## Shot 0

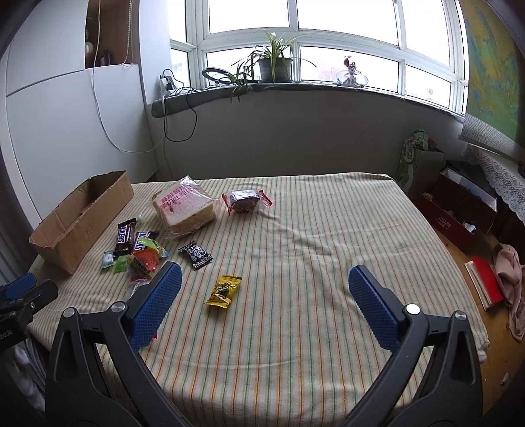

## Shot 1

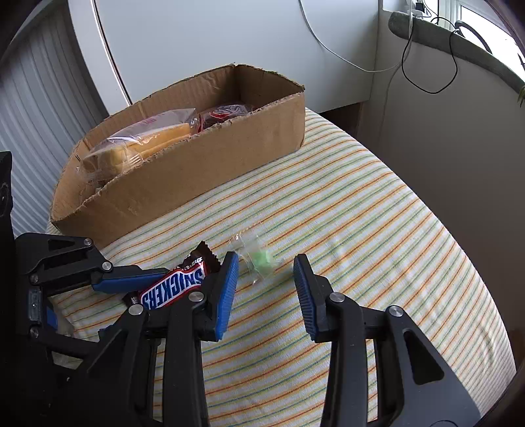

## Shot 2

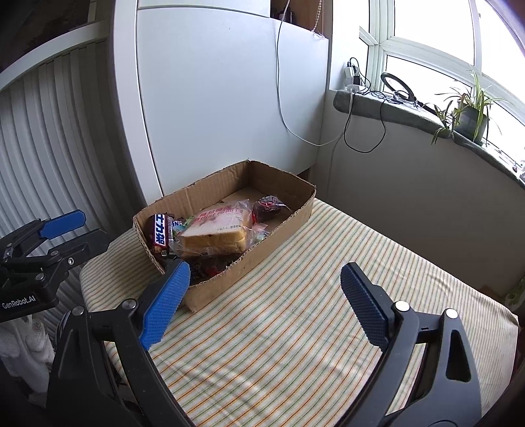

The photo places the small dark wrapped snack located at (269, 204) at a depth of 32 centimeters.
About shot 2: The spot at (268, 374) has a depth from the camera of 16 centimeters.
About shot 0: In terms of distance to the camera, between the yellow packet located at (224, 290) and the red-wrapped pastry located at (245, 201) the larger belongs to the red-wrapped pastry.
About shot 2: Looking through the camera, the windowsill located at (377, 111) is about 53 centimeters away.
